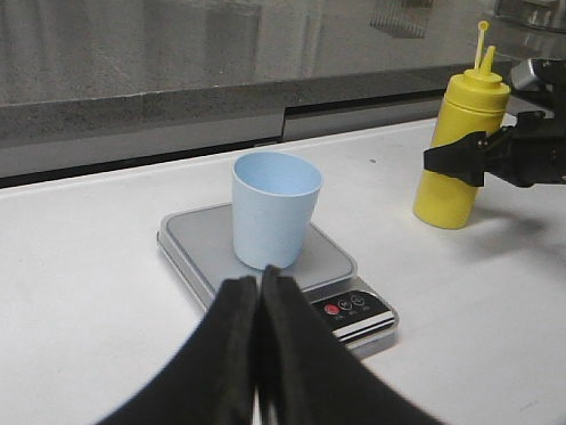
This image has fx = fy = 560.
**So how far away from us is point x=41, y=81 in this picture (centimetres)?**
61.1 centimeters.

**How far is point x=35, y=88 from me, looking through this camera (centimetres)?**
58.9 centimeters.

**Estimate depth: point x=468, y=253. (Unit: centimetres)**
60.9 centimeters.

**Find which of point x=380, y=242 and point x=198, y=399 lies farther from the camera.**
Point x=380, y=242.

**Along the viewing direction, how far away is point x=35, y=336 (centimetres)?**
42.5 centimeters.

**Tell me the distance between point x=380, y=242 and point x=198, y=399. (Unit: centimetres)**
54.4 centimeters.

**If I'm looking through this camera, how far away is point x=283, y=418 (centimetres)?**
8.0 centimeters.

